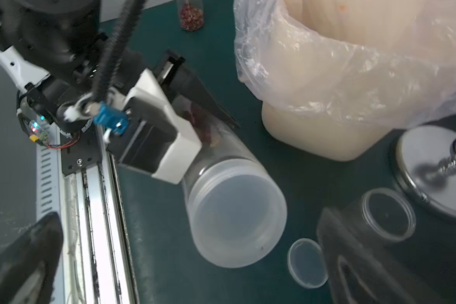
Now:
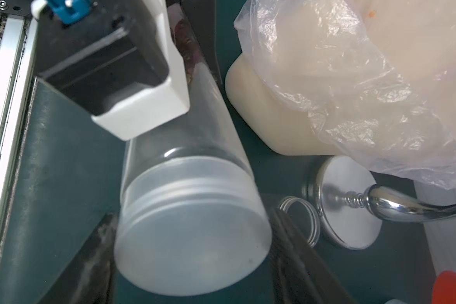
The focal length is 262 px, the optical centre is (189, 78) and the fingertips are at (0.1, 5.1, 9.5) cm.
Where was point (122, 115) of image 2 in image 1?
[167, 166]
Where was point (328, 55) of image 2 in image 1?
[305, 64]
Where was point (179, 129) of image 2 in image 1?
[203, 158]
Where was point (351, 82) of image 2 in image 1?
[335, 72]
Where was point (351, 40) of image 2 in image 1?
[311, 46]
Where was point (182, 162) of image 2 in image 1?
[208, 171]
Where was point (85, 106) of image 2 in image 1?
[146, 169]
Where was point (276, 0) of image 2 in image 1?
[253, 48]
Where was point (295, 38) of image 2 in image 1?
[280, 66]
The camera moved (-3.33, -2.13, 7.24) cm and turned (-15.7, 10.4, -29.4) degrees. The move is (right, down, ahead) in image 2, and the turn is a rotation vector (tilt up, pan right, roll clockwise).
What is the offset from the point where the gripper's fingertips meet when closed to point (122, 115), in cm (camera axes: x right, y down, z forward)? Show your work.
Match in image 1: (167, 166)
Lens distortion: small, but non-square pixels can throw off triangulation
Depth by eye ≈ 8.5 cm
Right of the camera = (x - centre x) · depth / focal length = (122 - 189) · 8.5 / 262 = -2.2 cm
Down from the camera = (y - centre y) · depth / focal length = (115 - 78) · 8.5 / 262 = 1.2 cm
Offset = (right, down, depth) - fingertips = (-2.2, 1.2, 8.5) - (0.1, 5.1, 9.5) = (-2.3, -3.9, -1.0) cm
Between the fingers? no
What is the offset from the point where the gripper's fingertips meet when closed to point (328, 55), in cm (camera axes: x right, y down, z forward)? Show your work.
Match in image 1: (305, 64)
Lens distortion: small
Corrected for the turn = (305, 64) rotated by (15.7, -10.4, 29.4) degrees = (265, 42)
Shift in x = 265 - 328 = -63 px
Pixels from centre = 265 - 189 = 76 px
Depth = (focal length · move right - pixels from centre · move ahead) / shift = (262 · (-3.33) - 76 · 7.24) / (-63) = (-872.46 - 550.24) / (-63) = -1422.7 / (-63) = 22.6 cm
Right of the camera ≈ 12.0 cm
Down from the camera ≈ -1.8 cm
Offset = (right, down, depth) - fingertips = (12.0, -1.8, 22.6) - (0.1, 5.1, 9.5) = (11.9, -6.9, 13.1) cm
Between the fingers? no
